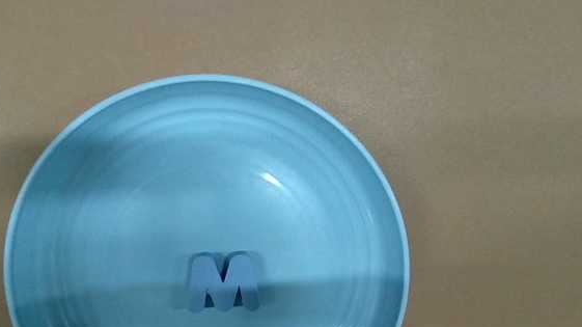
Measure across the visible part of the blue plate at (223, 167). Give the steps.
Physical span ~ 19.6 cm
Edges: (4, 261), (408, 261)
Span in pixels = 408 - 4 = 404 px
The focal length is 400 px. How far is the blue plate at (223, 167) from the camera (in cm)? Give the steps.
Distance = focal length * physical span / span in pixels = 400 * 19.6 / 404 = 19.4 cm
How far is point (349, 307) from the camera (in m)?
0.22
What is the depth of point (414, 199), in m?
0.22
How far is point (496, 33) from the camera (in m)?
0.21
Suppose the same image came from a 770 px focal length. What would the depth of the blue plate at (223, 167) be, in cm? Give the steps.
Distance = focal length * physical span / span in pixels = 770 * 19.6 / 404 = 37.4 cm
